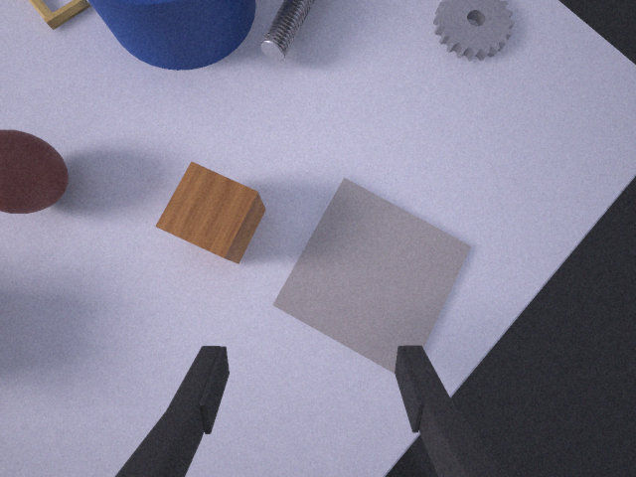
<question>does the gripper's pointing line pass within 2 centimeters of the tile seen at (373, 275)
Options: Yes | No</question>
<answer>No</answer>
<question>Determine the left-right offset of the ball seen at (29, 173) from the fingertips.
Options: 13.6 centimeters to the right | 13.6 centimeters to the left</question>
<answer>13.6 centimeters to the left</answer>
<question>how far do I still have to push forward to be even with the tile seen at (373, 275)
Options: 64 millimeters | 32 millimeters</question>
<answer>64 millimeters</answer>
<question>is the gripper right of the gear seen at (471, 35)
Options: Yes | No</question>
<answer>No</answer>
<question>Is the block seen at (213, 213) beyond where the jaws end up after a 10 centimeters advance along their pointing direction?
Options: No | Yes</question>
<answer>No</answer>
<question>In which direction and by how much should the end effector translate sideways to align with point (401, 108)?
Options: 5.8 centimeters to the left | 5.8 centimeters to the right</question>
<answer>5.8 centimeters to the right</answer>
